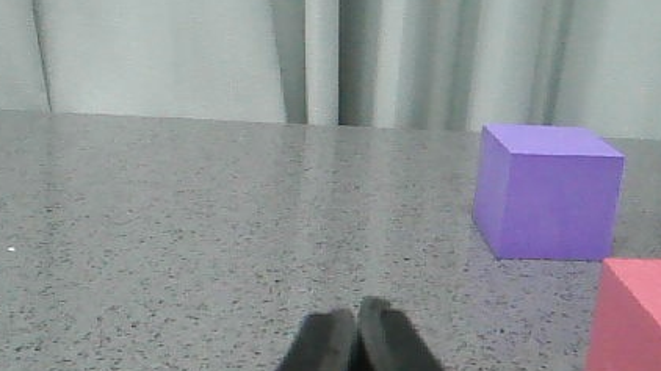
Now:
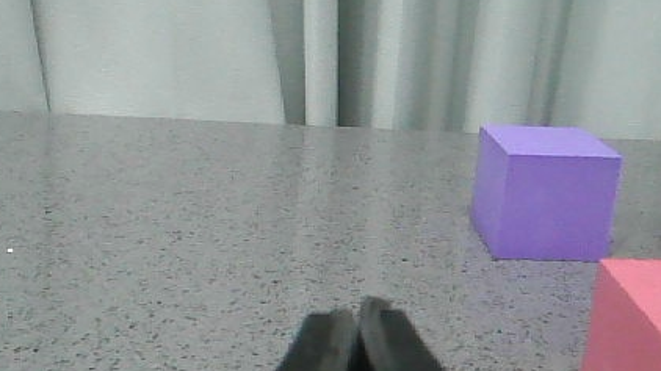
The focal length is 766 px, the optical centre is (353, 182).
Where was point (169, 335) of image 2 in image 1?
[171, 335]
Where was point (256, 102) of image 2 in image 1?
[257, 101]
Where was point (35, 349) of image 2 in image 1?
[36, 349]
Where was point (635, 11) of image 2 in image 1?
[637, 11]
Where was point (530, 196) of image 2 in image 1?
[532, 195]
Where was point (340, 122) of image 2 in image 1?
[342, 122]
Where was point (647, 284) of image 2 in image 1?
[651, 283]
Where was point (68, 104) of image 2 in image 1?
[69, 102]
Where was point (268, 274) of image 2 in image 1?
[270, 274]
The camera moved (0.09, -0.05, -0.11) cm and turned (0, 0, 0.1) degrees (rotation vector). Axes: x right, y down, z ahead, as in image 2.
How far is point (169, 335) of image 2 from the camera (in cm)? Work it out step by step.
In image 1: (171, 335)
Lens distortion: small
Corrected for the turn = (171, 335) rotated by (0, 0, -0.1) degrees = (171, 335)
Shift in x = 171 - 169 = 2 px, too small to triangulate
Estimated depth: about 32.0 cm
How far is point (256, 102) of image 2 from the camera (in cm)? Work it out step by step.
In image 1: (257, 101)
Lens distortion: small
Corrected for the turn = (257, 101) rotated by (0, 0, -0.1) degrees = (257, 101)
Shift in x = 257 - 256 = 1 px, too small to triangulate
Estimated depth: about 65.6 cm
